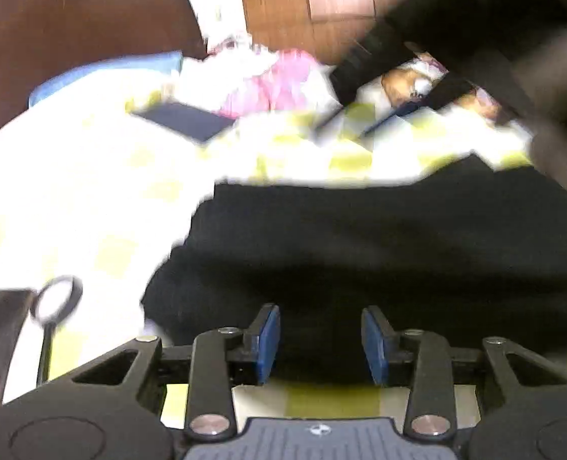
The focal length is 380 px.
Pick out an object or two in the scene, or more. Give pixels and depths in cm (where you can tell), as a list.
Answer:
- blue cloth (108,64)
- dark flat rectangle (180,121): 63.9 cm
- bed sheet (79,189): 43.5 cm
- dark wooden headboard (39,27): 63.2 cm
- black pants (417,254)
- magnifying glass (57,305)

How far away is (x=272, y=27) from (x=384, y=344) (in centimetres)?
254.6

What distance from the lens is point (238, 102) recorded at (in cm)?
83.2

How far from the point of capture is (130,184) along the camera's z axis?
1.448 feet

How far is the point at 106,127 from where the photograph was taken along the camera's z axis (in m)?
0.505

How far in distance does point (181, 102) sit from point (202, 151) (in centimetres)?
29.9

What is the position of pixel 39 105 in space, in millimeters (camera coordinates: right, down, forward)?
(-392, -193, 481)

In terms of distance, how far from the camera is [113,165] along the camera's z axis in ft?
1.570

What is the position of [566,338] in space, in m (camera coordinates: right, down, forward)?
(0.167, 0.066, 0.171)

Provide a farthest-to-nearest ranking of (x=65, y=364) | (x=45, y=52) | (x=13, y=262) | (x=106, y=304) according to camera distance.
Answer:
(x=45, y=52) > (x=13, y=262) > (x=106, y=304) > (x=65, y=364)

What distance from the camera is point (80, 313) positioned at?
0.274 meters

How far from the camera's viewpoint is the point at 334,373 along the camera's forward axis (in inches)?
7.93

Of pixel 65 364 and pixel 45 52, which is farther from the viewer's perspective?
pixel 45 52

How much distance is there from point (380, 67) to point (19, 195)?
1.486 ft

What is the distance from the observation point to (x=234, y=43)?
61.73 inches

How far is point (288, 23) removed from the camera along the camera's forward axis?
2.205m

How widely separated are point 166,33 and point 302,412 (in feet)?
4.297

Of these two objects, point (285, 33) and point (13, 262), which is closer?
point (13, 262)
